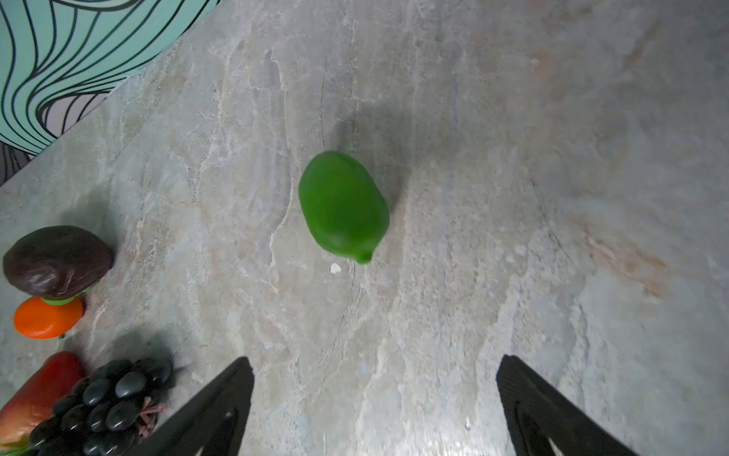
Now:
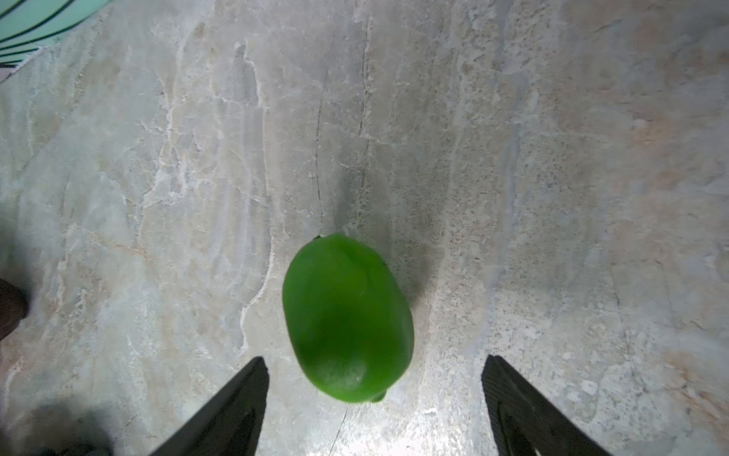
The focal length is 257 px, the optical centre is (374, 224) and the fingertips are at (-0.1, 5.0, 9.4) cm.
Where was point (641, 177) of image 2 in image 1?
[539, 96]
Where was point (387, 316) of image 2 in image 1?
[369, 196]
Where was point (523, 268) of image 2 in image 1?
[467, 171]
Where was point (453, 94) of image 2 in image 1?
[411, 61]
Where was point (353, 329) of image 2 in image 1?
[349, 207]
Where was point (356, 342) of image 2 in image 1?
[352, 214]
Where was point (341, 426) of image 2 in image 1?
[345, 311]
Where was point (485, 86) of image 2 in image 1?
[431, 52]
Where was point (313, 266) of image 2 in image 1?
[319, 170]
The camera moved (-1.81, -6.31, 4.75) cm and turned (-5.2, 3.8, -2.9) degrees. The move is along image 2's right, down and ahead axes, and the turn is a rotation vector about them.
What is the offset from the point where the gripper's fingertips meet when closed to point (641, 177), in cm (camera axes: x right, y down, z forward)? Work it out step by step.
In image 1: (539, 96)
Lens distortion: small
With the camera's turn undone = (539, 96) rotated by (5.2, -3.8, 2.9) degrees = (530, 80)
Disparity in x = 530 - 641 = -111 px
Pixels from centre = 530 - 374 = 156 px
Depth = (focal length × move right - pixels from centre × move ahead) / disparity = (257 × (-1.81) - 156 × 4.75) / (-111) = (-465.17 - 741) / (-111) = -1206.17 / (-111) = 10.9 cm
Right of the camera = (x - centre x) × depth / focal length = (641 - 374) × 10.9 / 257 = 11.3 cm
Down from the camera = (y - centre y) × depth / focal length = (177 - 224) × 10.9 / 257 = -2.0 cm
Offset = (right, down, depth) - fingertips = (11.3, -2.0, 10.9) - (-0.1, 5.0, 9.4) = (11.4, -7.0, 1.5) cm
Between the fingers? no
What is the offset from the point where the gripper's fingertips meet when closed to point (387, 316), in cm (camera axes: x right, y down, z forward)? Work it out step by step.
In image 1: (369, 196)
Lens distortion: small
With the camera's turn undone = (369, 196) rotated by (5.2, -3.8, 2.9) degrees = (354, 171)
Disparity in y = 171 - 316 = -145 px
Pixels from centre = 171 - 224 = -53 px
Depth = (focal length × move down - pixels from centre × move ahead) / disparity = (257 × (-6.31) - (-53) × 4.75) / (-145) = (-1621.67 - (-251.75)) / (-145) = -1369.92 / (-145) = 9.4 cm
Right of the camera ≈ 0.5 cm
Down from the camera ≈ 3.2 cm
Offset = (right, down, depth) - fingertips = (0.5, 3.2, 9.4) - (-0.1, 5.0, 9.4) = (0.6, -1.8, 0.0) cm
Between the fingers? maybe
